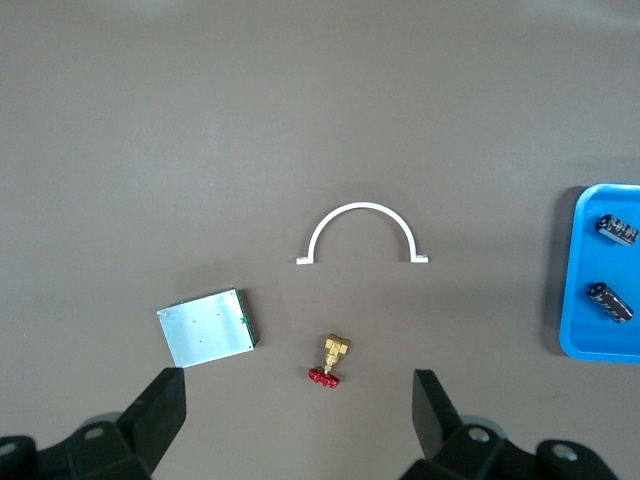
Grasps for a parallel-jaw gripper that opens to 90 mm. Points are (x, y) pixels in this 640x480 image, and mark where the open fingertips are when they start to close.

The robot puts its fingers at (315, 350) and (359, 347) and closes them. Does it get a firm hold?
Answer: Yes

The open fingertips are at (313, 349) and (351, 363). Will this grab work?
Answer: Yes

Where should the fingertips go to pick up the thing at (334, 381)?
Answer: [[320, 354], [343, 362]]

